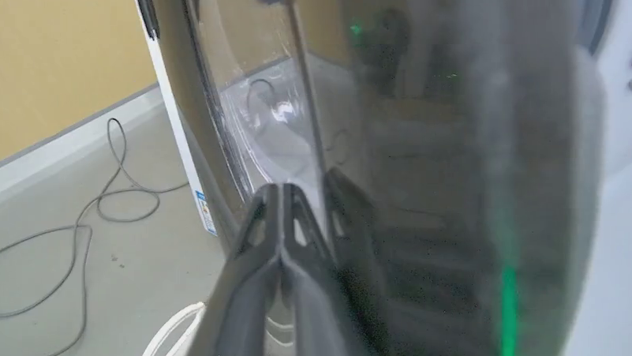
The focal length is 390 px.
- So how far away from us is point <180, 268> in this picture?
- 712mm
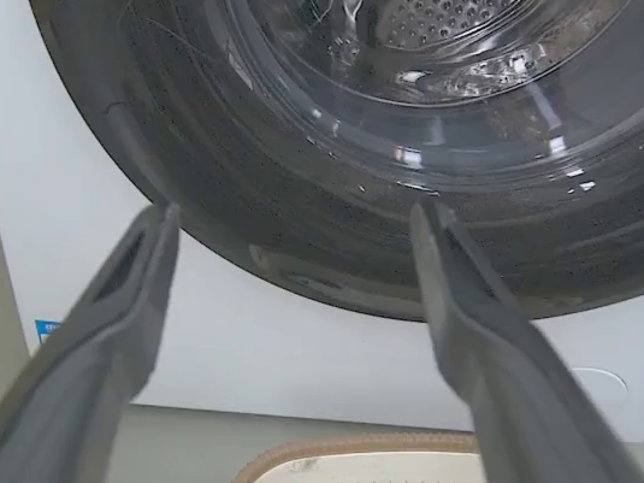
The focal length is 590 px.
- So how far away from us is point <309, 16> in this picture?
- 365mm
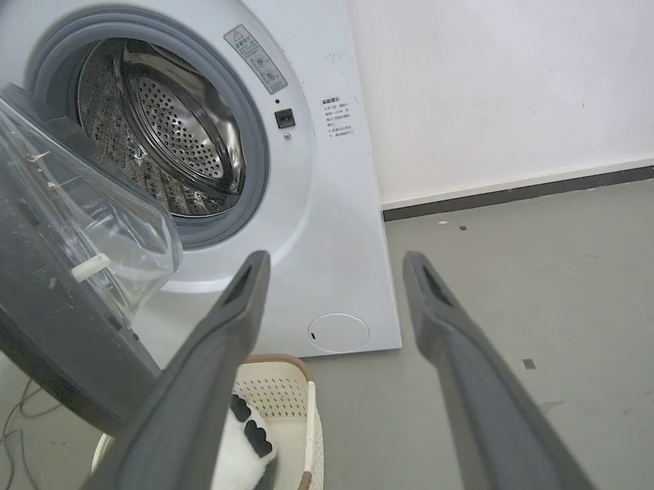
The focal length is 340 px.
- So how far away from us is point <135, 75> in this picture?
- 764mm
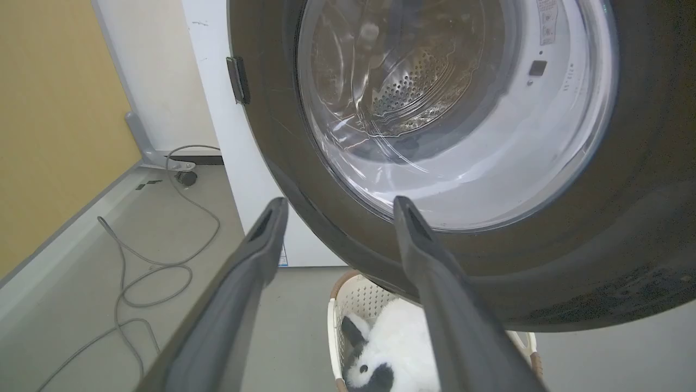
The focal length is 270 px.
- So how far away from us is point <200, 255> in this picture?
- 712mm
